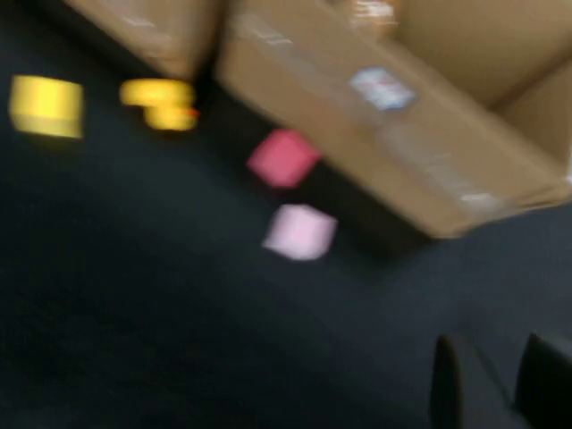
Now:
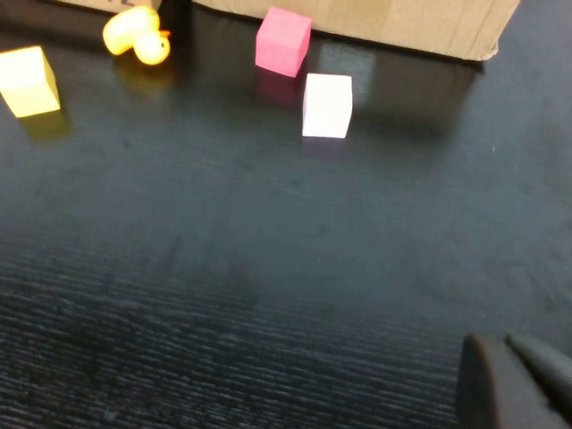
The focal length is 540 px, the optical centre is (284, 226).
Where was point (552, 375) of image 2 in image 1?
on the gripper
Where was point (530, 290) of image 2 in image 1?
out of view
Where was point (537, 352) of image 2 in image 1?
on the gripper
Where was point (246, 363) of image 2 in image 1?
out of view
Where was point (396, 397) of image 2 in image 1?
out of view
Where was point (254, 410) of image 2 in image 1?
out of view
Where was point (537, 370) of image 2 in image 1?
on the gripper
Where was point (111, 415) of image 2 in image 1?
out of view
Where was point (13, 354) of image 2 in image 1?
out of view
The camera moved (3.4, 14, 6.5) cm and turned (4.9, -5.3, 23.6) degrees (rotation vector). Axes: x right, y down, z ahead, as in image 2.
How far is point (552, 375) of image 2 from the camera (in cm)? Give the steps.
Same point in image 1: it moves with the camera, so can't triangulate
Depth: about 9.6 cm
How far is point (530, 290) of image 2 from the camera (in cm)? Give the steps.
Same point in image 1: out of view, so can't triangulate
Depth: about 41.1 cm
